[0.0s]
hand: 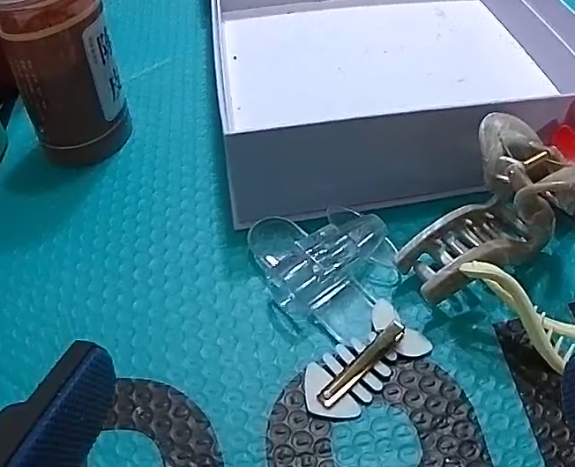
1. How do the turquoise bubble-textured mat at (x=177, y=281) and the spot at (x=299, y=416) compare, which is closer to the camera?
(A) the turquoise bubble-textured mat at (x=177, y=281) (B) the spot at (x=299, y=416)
(B) the spot at (x=299, y=416)
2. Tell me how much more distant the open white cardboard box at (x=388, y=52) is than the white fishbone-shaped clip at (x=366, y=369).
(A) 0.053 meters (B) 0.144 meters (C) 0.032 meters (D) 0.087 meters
(B) 0.144 meters
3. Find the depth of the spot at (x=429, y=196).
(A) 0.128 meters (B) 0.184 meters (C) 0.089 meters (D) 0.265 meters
(D) 0.265 meters
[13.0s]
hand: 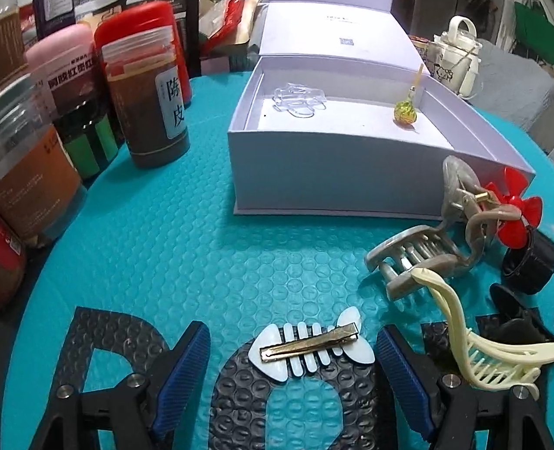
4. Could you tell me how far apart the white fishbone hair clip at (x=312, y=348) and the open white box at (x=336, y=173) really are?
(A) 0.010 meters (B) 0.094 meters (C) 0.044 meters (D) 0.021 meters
(B) 0.094 meters
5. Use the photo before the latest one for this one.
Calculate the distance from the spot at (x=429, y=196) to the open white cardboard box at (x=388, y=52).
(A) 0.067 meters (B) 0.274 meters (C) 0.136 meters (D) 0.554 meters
(C) 0.136 meters
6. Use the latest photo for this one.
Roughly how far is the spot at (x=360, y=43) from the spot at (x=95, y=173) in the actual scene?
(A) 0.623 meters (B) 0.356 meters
(B) 0.356 meters
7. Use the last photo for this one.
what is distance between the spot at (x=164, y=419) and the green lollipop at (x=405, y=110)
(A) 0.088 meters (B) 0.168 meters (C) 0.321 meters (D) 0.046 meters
(C) 0.321 meters
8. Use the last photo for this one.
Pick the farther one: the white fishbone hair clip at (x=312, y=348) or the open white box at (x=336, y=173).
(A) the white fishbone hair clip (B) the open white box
(B) the open white box
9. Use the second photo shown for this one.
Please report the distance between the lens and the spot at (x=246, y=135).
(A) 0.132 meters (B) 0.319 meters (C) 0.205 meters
(A) 0.132 meters
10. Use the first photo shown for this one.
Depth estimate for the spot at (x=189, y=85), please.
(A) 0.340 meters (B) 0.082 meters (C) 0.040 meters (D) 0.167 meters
(A) 0.340 meters
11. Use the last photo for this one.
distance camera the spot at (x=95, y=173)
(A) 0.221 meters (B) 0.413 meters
(A) 0.221 meters
